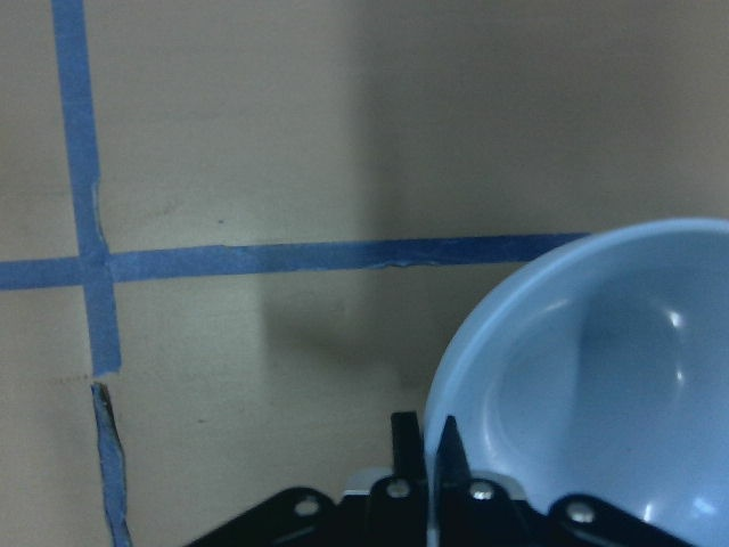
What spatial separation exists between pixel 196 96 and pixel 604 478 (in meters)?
0.199

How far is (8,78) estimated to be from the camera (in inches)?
6.87

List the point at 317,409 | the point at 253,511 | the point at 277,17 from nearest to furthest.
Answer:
1. the point at 253,511
2. the point at 277,17
3. the point at 317,409

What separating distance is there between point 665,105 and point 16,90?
226 millimetres

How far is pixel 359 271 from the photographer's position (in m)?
0.192

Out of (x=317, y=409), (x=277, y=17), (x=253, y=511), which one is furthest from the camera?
(x=317, y=409)

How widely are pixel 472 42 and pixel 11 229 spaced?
17.2 cm

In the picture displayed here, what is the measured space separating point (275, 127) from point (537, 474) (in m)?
0.157

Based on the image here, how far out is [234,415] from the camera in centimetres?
19.7

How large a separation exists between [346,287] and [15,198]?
0.118 m

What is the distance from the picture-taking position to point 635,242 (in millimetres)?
158

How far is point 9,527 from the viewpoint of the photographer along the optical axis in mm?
197

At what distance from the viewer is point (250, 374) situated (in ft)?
0.639

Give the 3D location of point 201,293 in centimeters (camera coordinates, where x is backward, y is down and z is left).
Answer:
(-18.9, 0.6, 6.0)

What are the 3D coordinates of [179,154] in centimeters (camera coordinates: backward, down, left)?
(-18.2, -4.2, 6.5)

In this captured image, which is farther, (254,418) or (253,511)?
(254,418)

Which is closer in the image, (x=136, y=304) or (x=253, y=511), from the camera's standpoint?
(x=253, y=511)

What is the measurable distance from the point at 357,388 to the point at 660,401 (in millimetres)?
110

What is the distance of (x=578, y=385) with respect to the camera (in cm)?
19.4

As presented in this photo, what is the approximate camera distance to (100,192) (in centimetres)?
18.2

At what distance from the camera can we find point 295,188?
7.33 inches

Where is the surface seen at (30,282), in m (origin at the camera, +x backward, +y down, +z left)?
(-0.185, 0.002, 0.118)

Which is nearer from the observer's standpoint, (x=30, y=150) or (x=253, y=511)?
(x=253, y=511)
